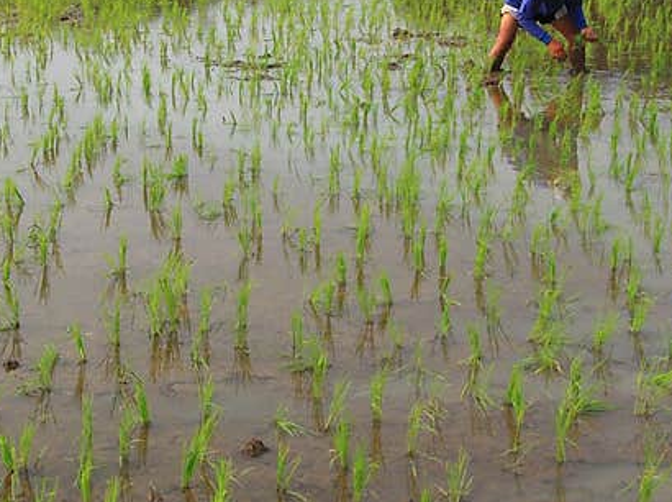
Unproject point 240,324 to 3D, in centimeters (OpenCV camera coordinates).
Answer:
(-28, 21, 305)

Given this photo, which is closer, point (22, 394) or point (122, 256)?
point (22, 394)

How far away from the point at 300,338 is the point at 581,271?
3.54 feet

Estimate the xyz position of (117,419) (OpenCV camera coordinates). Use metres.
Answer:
(-0.54, 0.41, 2.61)

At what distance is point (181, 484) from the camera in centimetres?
237

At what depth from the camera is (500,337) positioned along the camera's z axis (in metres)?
3.06

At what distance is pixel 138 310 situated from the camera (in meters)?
3.20

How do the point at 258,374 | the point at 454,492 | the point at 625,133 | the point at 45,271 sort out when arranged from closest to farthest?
the point at 454,492, the point at 258,374, the point at 45,271, the point at 625,133

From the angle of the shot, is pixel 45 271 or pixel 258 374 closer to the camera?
pixel 258 374

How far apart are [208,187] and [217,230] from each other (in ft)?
1.65

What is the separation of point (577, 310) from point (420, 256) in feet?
1.84

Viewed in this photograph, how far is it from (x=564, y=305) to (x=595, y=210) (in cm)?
79

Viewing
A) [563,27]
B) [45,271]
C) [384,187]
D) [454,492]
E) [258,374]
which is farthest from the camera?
[563,27]

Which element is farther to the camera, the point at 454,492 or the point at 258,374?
the point at 258,374

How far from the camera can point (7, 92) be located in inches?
232

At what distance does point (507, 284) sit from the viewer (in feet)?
11.2

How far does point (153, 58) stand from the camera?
682 centimetres

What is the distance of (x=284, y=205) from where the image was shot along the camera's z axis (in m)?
4.13

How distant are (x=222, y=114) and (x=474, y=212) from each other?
73.7 inches

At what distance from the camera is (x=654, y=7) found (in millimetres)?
9039

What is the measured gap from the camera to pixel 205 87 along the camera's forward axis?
602 centimetres

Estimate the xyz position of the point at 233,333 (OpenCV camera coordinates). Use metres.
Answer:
(-0.30, 0.24, 3.06)

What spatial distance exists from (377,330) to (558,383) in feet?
1.82
